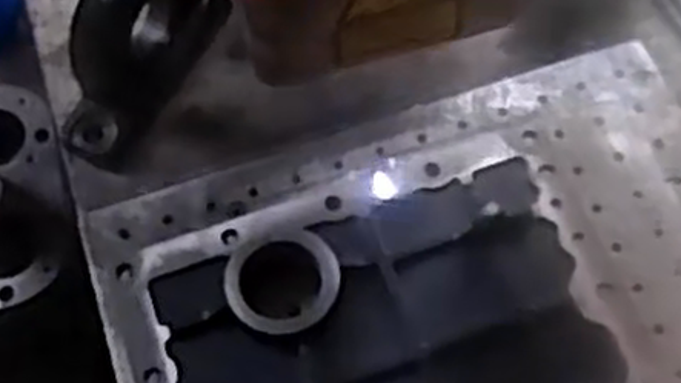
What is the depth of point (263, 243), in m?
0.559
